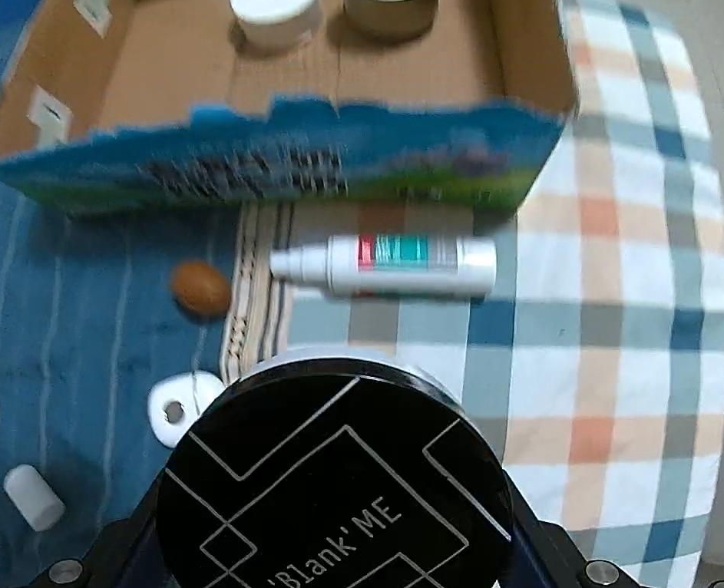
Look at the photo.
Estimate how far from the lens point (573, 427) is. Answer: 266 millimeters
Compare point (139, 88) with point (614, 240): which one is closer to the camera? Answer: point (614, 240)
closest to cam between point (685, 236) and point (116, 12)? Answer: point (685, 236)
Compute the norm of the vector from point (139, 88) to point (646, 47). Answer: 433 millimeters
